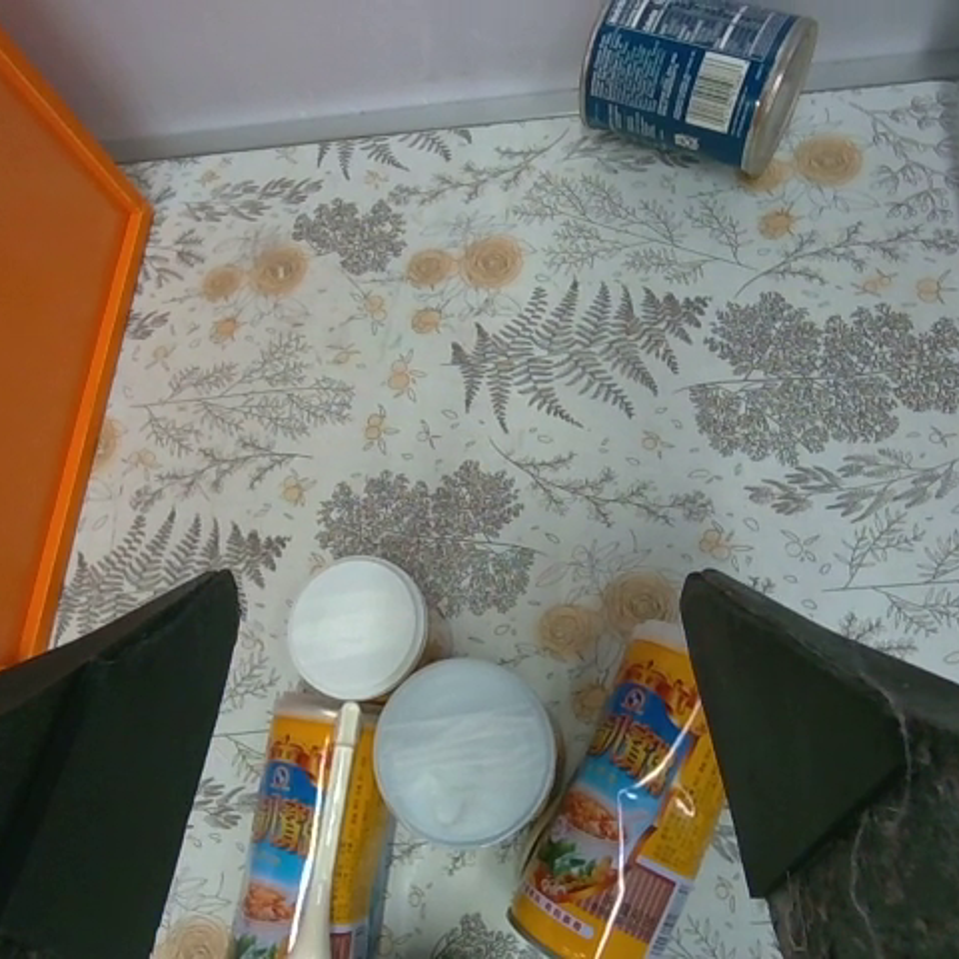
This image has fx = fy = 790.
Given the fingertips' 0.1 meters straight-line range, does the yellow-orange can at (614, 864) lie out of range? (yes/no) Yes.
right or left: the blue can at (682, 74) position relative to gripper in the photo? Right.
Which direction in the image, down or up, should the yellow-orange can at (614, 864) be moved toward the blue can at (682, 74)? Up.
